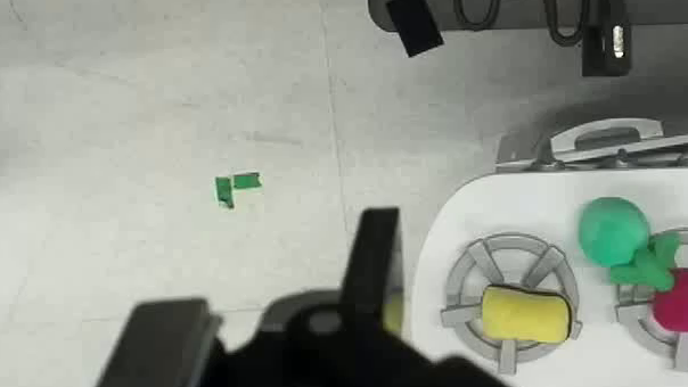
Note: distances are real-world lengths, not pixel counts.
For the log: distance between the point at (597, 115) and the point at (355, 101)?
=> About 383 millimetres.
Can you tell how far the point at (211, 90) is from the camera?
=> About 1388 millimetres.
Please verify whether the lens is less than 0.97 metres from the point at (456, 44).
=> No.
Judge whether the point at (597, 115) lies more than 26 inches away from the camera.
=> Yes.
